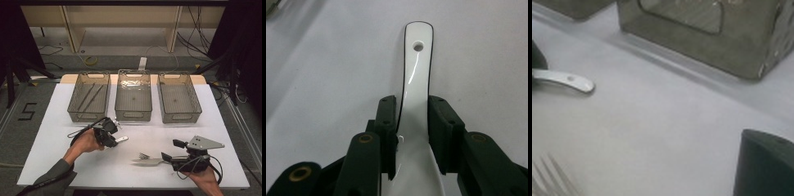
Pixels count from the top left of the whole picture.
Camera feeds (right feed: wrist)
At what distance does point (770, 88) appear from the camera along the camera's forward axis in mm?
286

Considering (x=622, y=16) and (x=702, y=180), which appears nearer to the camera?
(x=702, y=180)

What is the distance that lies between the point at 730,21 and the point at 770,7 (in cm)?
2.9

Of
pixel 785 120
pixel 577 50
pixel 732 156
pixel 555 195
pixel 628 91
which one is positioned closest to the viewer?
pixel 555 195

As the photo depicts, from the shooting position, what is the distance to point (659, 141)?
246mm

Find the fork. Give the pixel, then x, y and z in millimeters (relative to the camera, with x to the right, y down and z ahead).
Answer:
[561, 192], at (-64, 60, 210)

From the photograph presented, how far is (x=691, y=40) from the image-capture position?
0.303m

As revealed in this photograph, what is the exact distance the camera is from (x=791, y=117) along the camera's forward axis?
0.262 meters

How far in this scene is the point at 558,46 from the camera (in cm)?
34.1

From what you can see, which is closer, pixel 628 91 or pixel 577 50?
pixel 628 91

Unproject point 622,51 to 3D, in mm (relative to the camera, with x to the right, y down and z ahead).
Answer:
(-39, -43, 330)

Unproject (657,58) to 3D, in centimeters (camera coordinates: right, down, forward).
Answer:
(-0.6, -3.5, 32.0)

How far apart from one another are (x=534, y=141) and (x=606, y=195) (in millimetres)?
75

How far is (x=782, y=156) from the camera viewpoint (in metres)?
0.089

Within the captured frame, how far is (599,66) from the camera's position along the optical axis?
314 millimetres

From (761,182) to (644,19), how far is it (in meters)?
0.252

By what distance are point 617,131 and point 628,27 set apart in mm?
132

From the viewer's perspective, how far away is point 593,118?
0.262 meters
